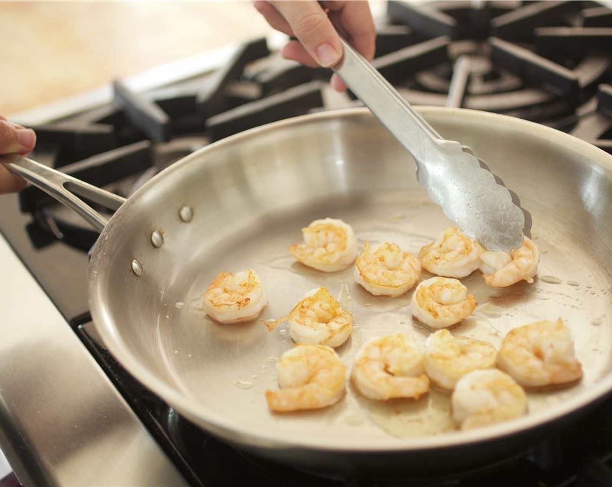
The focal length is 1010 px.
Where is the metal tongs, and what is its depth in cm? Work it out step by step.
Pixel: (442, 162)
Opposite edges: (340, 39), (519, 245)
Span in the image = √((519 − 340)² + (245 − 39)²) = 273 px
Actual span ≈ 16.2 cm
Distance = focal length × actual span / span in the image = 1010 × 16.2 / 273 = 59.9 cm
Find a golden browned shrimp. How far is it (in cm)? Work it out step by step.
Pixel: (317, 320)
Opposite edges: (265, 321), (352, 322)
Span in the image = √((352 − 265)² + (322 − 321)²) = 87 px
Actual span ≈ 4.9 cm
Distance = focal length × actual span / span in the image = 1010 × 4.9 / 87 = 56.9 cm
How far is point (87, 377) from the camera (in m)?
0.574
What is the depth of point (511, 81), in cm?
79.0
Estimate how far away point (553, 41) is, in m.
0.805
